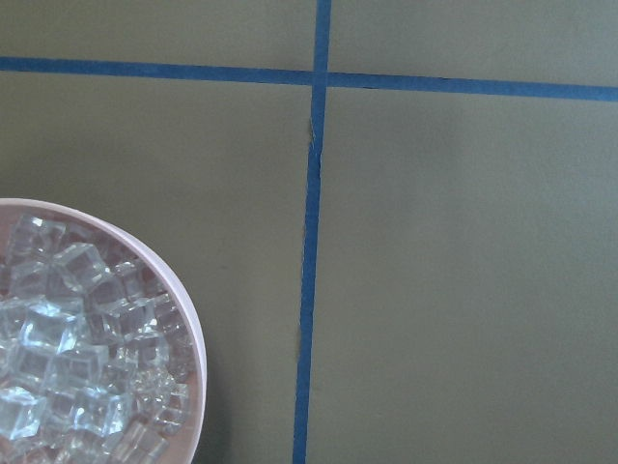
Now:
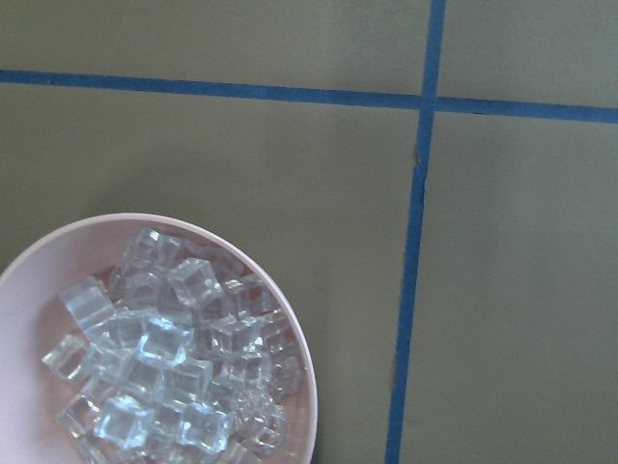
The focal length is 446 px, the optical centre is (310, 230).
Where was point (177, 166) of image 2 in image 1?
[67, 149]
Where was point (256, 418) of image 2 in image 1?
[155, 397]
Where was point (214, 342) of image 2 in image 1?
[106, 326]
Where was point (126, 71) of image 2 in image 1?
[6, 49]
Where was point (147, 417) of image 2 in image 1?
[37, 406]
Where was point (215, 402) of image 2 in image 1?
[110, 385]
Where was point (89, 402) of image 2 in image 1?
out of view
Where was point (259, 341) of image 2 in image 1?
[154, 322]
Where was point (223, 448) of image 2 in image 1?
[119, 429]
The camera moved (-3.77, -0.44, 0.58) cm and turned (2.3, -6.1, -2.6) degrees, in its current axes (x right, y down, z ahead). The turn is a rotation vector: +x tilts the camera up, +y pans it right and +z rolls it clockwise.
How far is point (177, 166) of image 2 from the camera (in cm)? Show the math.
Same point in image 1: (67, 149)
Lens distortion: small
Corrected for the turn = (67, 149) rotated by (-2.3, 6.1, 2.6) degrees = (130, 162)
Shift in x = 130 - 177 = -47 px
Pixels from centre = 130 - 310 = -180 px
Depth = (focal length × move right - pixels from centre × move ahead) / shift = (446 × (-3.77) - (-180) × 0.58) / (-47) = (-1681.42 - (-104.4)) / (-47) = -1577.02 / (-47) = 33.6 cm
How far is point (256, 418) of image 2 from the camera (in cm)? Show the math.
Same point in image 1: (155, 397)
Lens distortion: small
Corrected for the turn = (155, 397) rotated by (-2.3, 6.1, 2.6) degrees = (197, 406)
Shift in x = 197 - 256 = -59 px
Pixels from centre = 197 - 310 = -113 px
Depth = (focal length × move right - pixels from centre × move ahead) / shift = (446 × (-3.77) - (-113) × 0.58) / (-59) = (-1681.42 - (-65.54)) / (-59) = -1615.88 / (-59) = 27.4 cm
